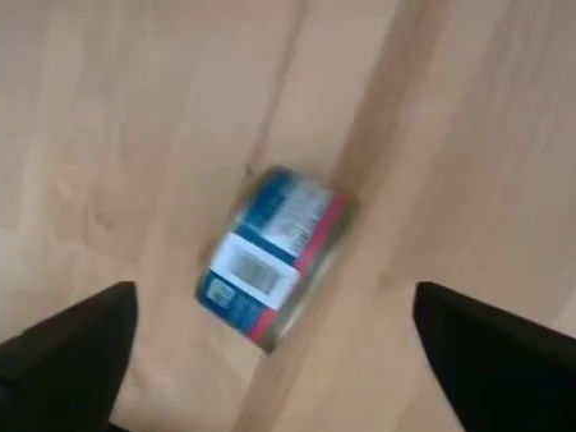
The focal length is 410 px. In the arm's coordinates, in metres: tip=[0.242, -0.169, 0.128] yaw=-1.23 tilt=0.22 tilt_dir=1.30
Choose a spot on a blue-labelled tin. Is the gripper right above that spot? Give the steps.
Blue-labelled tin: at (268, 271)
Spot straight below the gripper: (288, 242)
Offset right in the picture ≈ -0.008 m
Offset up in the picture ≈ -0.012 m
Picture right, in the arm's axes = (cos(yaw), sin(yaw)) = (cos(-1.23), sin(-1.23)) = (0.334, -0.942)
Picture up, in the arm's axes = (-sin(yaw), cos(yaw)) = (0.942, 0.334)
Move = offset right · picture right + offset up · picture up = -0.008 · (0.334, -0.942) + (-0.012) · (0.942, 0.334) = (-0.014, 0.004) m
Goal = tip + move = (0.242, -0.169) + (-0.014, 0.004) = (0.228, -0.165) m
Distance to move = √((-0.014)² + 0.004²) = 0.015 m
Lined up (within 0.02 m)? 0.015 < 0.02, so yes
